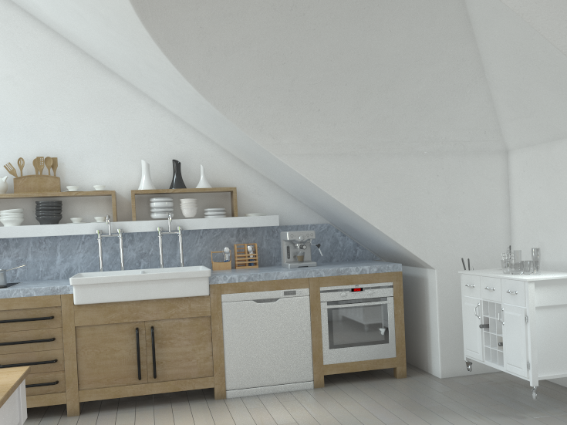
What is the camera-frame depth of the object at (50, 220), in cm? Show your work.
Edge pixels: (35, 218), (61, 217)
Physical size across the view: about 21.7 cm
Size in pixels = sqrt((61 - 35)^2 + (218 - 217)^2) = 26 px
Focal length: about 680 px
Depth = focal length * physical size / size in pixels = 680 * 21.7 / 26 = 567.5 cm
